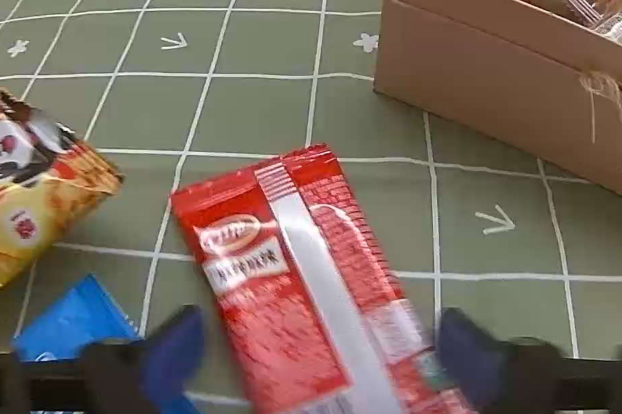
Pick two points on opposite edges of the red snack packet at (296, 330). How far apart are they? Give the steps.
Real size ≈ 5.6 cm
Edge pixels: (238, 362), (394, 278)
Size in the image = √((394 - 238)² + (362 - 278)²) = 177 px
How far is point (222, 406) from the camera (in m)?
0.148
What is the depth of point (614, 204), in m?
0.190
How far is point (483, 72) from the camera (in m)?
0.186
